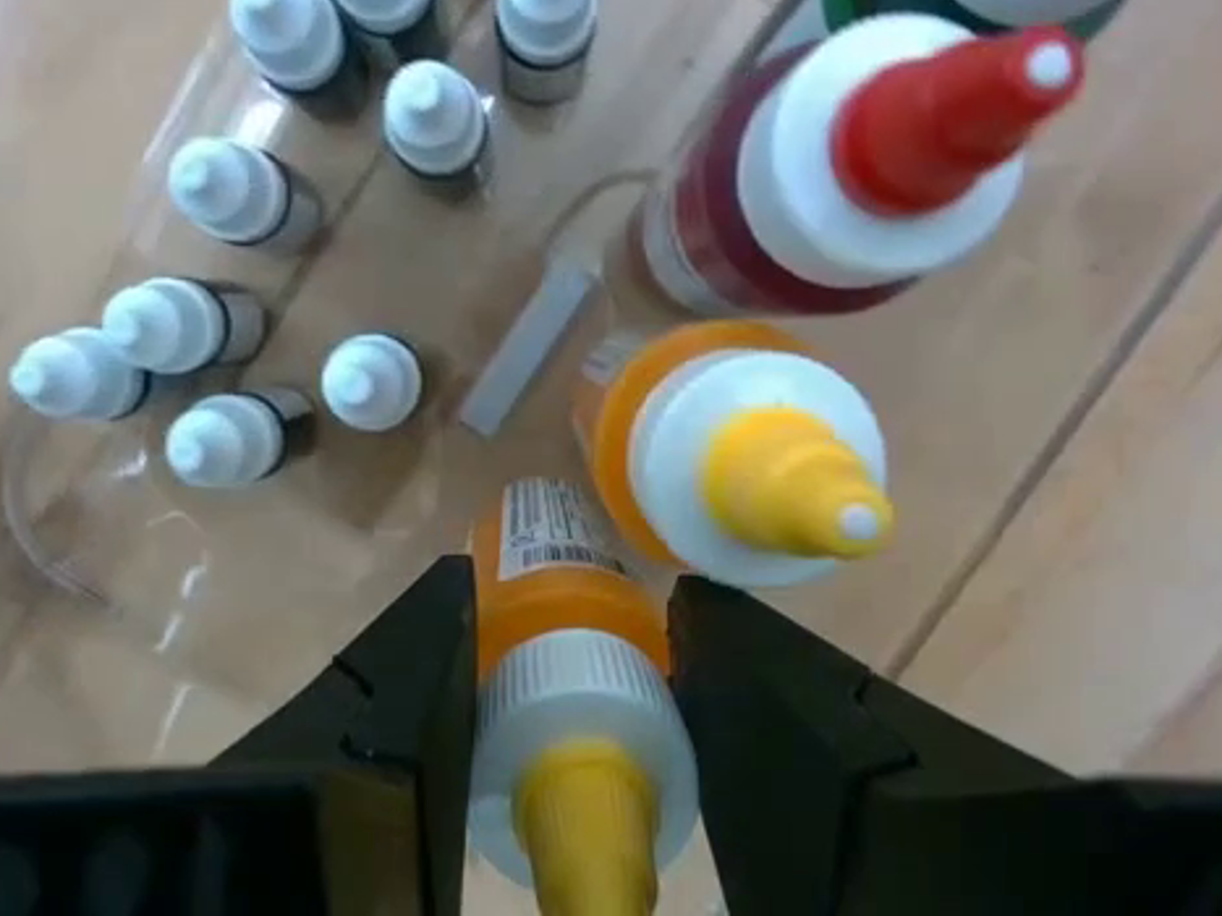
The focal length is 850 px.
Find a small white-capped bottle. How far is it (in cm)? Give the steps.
Position in the image: (242, 194)
Endpoints: (223, 240), (266, 153)
Size in pixels = √((266 − 223)² + (240 − 153)²) = 97 px
Real size ≈ 1.8 cm
Depth = focal length × real size ÷ size in pixels = 850 × 1.8 ÷ 97 = 15.8 cm
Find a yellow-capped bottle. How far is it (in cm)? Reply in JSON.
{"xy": [728, 435], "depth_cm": 8.8}
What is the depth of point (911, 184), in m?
0.08
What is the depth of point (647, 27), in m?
0.19
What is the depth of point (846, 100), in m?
0.08
